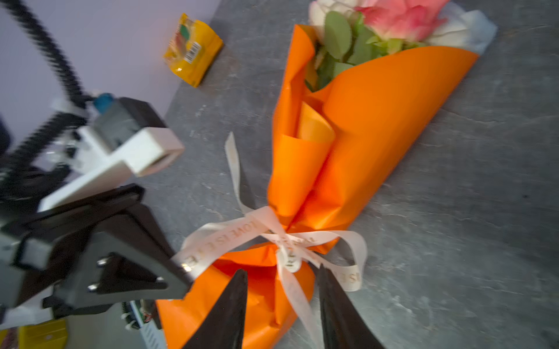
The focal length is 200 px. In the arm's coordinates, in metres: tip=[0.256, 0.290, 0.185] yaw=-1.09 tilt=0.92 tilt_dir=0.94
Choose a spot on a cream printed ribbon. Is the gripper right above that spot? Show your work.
Cream printed ribbon: at (272, 230)
Spot straight below the gripper: (353, 255)
Offset right in the picture ≈ -0.065 m
Offset up in the picture ≈ 0.026 m
Picture right, in the arm's axes = (cos(yaw), sin(yaw)) = (cos(-1.09), sin(-1.09)) = (0.462, -0.887)
Picture up, in the arm's axes = (-sin(yaw), cos(yaw)) = (0.887, 0.462)
Move = offset right · picture right + offset up · picture up = -0.065 · (0.462, -0.887) + 0.026 · (0.887, 0.462) = (-0.007, 0.070) m
Goal = tip + move = (0.256, 0.290) + (-0.007, 0.070) = (0.249, 0.360) m
Distance to move = √((-0.007)² + 0.070²) = 0.070 m
Lined up (within 0.02 m)? 0.070 ≥ 0.02, so no
